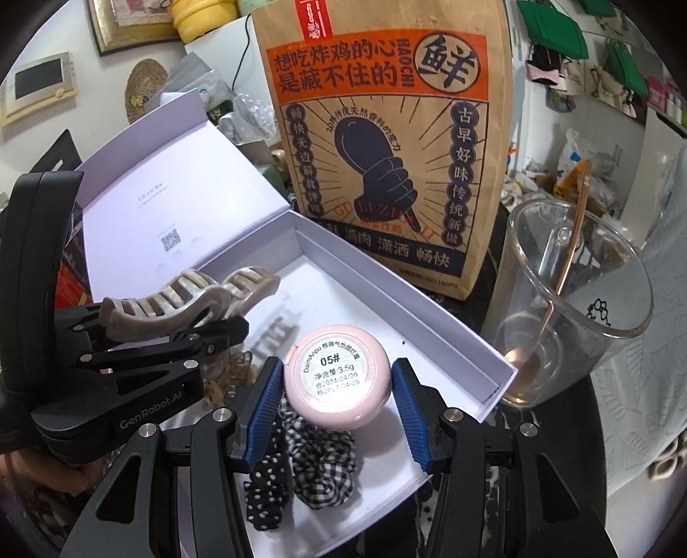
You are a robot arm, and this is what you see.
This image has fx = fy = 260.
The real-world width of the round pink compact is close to 46 mm.
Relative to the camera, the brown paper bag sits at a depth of 116 mm.
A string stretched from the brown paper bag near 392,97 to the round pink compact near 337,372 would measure 147 mm.
